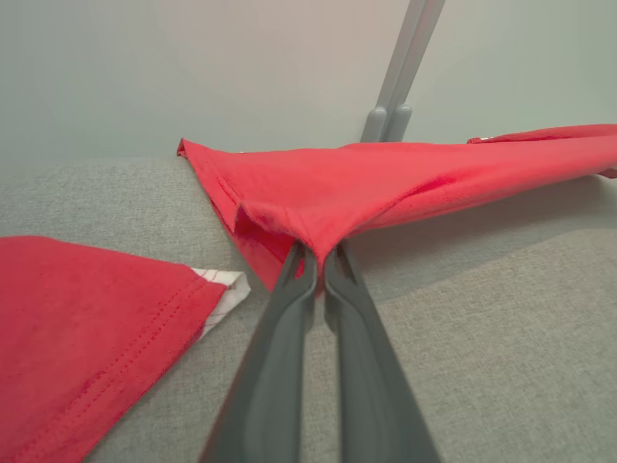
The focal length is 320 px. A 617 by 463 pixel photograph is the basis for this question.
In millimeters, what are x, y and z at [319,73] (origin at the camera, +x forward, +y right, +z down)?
(464, 16, -238)

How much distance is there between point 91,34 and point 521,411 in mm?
508

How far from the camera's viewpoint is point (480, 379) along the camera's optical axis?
154mm

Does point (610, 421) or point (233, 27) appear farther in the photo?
point (233, 27)

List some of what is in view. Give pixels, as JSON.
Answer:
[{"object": "garment", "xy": [426, 180]}]

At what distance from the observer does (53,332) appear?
0.114 metres

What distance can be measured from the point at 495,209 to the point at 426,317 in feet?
0.389

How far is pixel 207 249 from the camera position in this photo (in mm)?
176

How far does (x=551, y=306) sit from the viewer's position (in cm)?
18.7

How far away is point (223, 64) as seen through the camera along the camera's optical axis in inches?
16.33

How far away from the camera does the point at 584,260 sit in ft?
0.702

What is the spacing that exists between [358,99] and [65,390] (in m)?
0.525

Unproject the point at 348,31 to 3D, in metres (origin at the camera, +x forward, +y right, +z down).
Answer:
(0.427, 0.056, -0.280)

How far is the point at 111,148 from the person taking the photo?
462mm

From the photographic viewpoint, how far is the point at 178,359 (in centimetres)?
14.0

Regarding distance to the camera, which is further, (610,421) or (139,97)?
(139,97)

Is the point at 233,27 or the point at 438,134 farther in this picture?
the point at 438,134

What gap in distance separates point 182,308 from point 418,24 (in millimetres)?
505
